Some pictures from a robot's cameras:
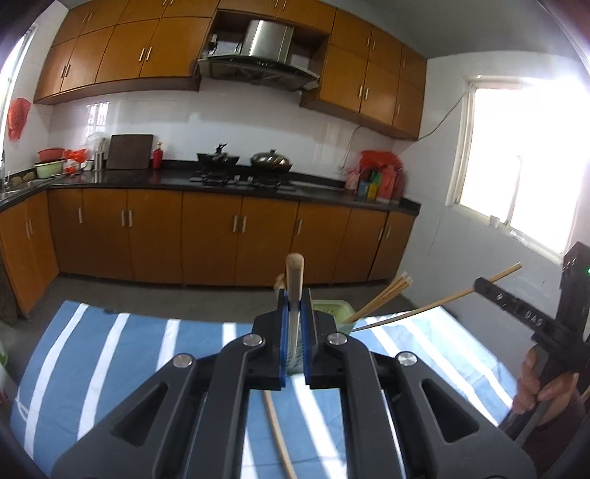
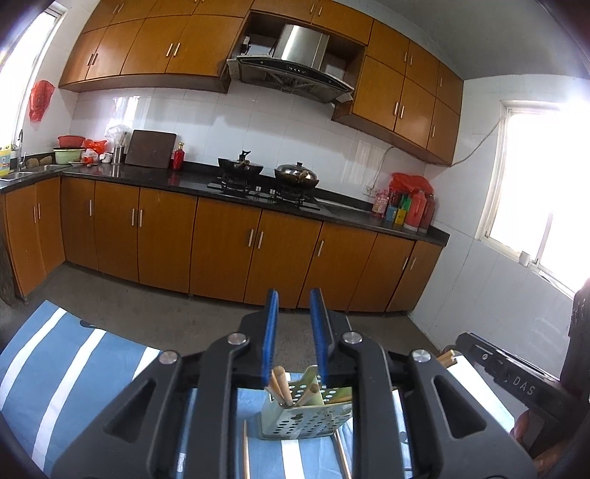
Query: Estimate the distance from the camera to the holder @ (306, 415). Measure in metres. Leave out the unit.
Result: 0.22
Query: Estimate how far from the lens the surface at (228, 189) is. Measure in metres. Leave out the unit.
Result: 1.33
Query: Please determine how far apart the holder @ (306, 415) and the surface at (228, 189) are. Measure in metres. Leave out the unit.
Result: 1.30
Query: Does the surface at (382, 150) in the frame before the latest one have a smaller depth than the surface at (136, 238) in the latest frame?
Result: no
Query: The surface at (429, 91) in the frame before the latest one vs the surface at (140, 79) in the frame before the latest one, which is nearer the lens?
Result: surface at (140, 79) in the frame before the latest one
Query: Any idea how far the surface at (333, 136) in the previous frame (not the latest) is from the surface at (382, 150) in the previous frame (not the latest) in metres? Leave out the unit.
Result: 0.62
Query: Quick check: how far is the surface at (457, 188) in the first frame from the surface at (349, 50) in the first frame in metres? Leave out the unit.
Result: 1.47
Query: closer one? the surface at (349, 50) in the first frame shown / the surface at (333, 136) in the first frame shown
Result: surface at (349, 50) in the first frame shown
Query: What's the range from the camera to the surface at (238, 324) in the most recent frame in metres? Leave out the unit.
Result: 1.36
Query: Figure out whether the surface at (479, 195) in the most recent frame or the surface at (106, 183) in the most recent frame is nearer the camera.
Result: surface at (106, 183) in the most recent frame
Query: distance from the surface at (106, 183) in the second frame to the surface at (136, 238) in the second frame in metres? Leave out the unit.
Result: 0.42
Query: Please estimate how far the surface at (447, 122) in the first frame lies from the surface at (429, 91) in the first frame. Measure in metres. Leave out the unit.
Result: 0.44
